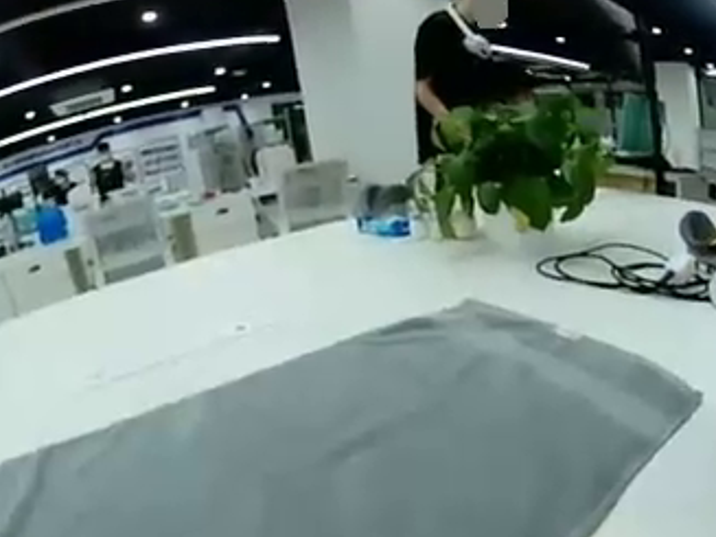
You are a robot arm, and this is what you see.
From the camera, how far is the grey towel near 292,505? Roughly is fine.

Around 28 centimeters

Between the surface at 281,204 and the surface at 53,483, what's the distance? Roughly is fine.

Around 278 centimeters

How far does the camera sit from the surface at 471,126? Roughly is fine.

Around 82 centimeters

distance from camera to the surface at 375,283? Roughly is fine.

Around 73 centimeters

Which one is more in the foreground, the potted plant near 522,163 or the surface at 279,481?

The surface at 279,481

